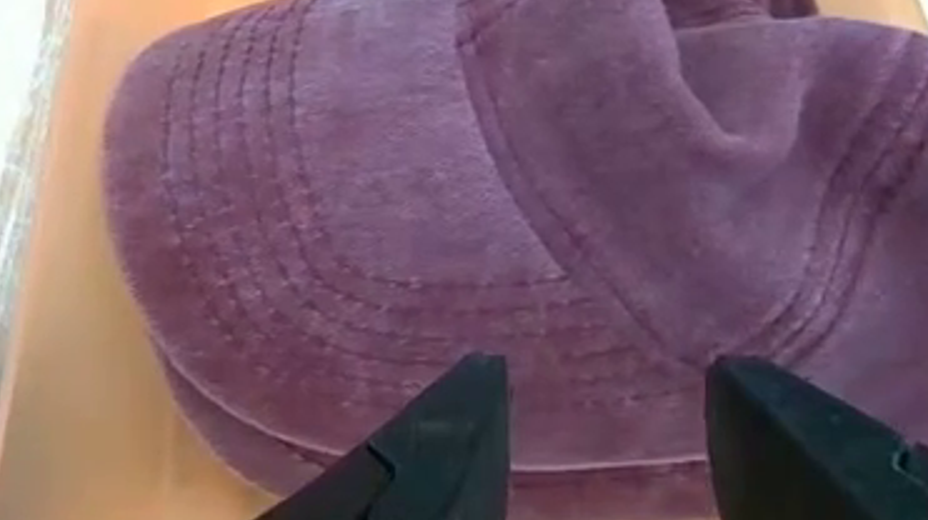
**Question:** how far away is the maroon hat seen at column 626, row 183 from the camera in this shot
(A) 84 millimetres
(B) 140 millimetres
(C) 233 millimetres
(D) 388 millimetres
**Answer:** (B)

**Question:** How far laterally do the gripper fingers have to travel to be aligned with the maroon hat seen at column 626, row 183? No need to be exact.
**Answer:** Right by 6 millimetres

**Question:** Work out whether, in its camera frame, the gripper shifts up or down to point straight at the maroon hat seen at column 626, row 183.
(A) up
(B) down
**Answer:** (A)

